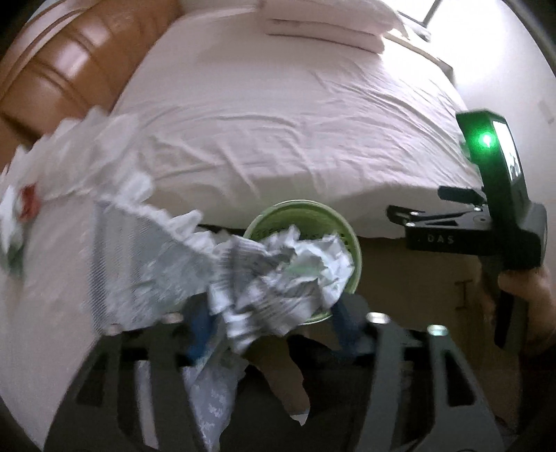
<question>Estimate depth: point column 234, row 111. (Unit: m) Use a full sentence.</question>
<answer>From the lens, point column 234, row 111 is about 0.557m away.</answer>
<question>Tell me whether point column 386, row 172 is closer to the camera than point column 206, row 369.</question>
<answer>no</answer>
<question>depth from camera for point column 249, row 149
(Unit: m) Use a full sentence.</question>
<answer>The distance from the camera to point column 249, row 149 is 0.523m.</answer>
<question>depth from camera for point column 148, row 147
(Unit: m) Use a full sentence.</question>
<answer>Point column 148, row 147 has a depth from the camera of 0.502m.</answer>
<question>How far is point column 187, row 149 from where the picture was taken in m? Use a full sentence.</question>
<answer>In camera coordinates, point column 187, row 149 has a depth of 0.507m.</answer>
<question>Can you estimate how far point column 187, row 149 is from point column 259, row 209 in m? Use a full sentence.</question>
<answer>Measured in 3D, the distance from point column 259, row 209 to point column 187, row 149 is 0.253m.</answer>
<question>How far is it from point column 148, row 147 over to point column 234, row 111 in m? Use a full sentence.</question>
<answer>Between point column 148, row 147 and point column 234, row 111, the distance is 0.270m.</answer>
